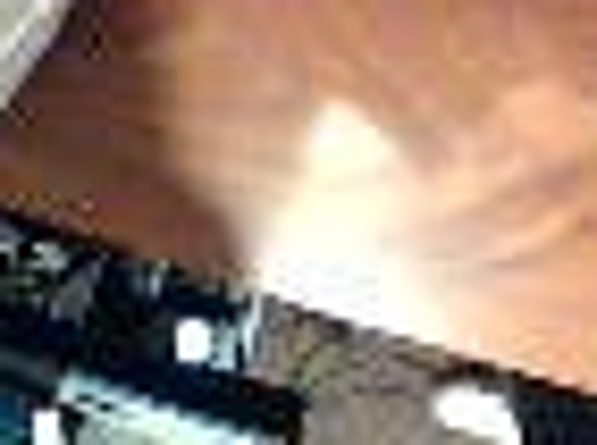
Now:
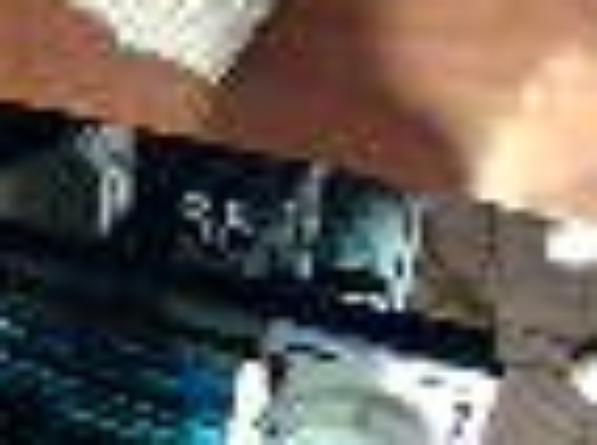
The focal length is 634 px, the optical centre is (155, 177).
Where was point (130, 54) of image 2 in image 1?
out of view
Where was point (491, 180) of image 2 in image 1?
[265, 272]
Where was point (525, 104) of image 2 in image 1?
[305, 196]
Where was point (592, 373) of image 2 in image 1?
[450, 400]
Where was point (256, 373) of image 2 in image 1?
[51, 420]
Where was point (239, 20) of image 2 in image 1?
[0, 71]
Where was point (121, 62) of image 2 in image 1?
out of view
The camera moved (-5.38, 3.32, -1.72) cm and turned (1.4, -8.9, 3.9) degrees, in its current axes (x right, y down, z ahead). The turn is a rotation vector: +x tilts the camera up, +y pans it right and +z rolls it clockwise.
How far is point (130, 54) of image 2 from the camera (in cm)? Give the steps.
In image 1: out of view, so can't triangulate
Estimated depth ~ 27.5 cm
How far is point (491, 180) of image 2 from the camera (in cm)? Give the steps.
In image 1: (265, 272)
Lens distortion: too large to triangulate
Estimated depth ~ 22.7 cm
